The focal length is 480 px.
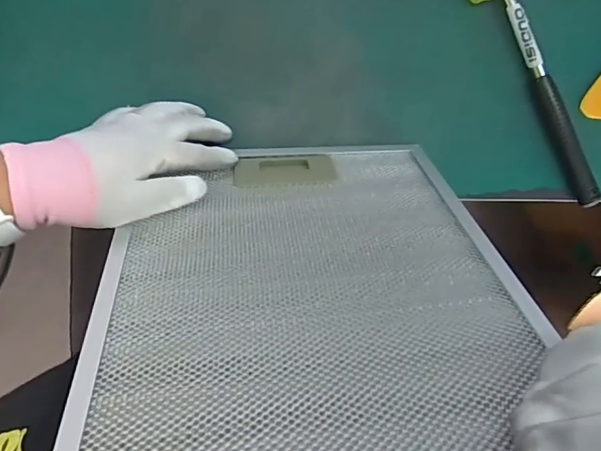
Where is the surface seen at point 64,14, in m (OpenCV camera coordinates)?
(-0.202, -0.181, 0.405)

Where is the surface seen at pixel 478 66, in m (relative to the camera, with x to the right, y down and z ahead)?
(0.171, -0.153, 0.451)

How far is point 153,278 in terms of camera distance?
31.0cm

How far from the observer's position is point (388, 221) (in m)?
0.354

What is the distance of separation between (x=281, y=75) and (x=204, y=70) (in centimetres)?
7.2

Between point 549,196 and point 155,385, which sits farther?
point 549,196

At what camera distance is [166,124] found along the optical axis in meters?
0.380

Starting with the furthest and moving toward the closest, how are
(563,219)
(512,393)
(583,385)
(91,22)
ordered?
(563,219) → (91,22) → (512,393) → (583,385)

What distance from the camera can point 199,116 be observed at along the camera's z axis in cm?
40.8

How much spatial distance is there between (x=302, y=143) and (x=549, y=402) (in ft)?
1.006

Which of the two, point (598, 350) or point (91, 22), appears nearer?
point (598, 350)

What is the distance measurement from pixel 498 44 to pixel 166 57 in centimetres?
31.2

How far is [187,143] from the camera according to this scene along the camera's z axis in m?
0.378

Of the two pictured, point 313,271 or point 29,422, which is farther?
point 313,271

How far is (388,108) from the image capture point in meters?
0.454

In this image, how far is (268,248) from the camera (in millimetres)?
333

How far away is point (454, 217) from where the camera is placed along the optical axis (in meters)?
0.355

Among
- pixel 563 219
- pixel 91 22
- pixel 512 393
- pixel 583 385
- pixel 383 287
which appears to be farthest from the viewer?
pixel 563 219

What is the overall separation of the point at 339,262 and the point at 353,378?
87mm

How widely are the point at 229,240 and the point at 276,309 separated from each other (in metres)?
0.075

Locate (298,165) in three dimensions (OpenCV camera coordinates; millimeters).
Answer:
(-2, -53, 417)

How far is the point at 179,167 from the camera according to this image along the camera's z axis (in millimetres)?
366

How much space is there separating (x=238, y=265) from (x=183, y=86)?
0.204 meters
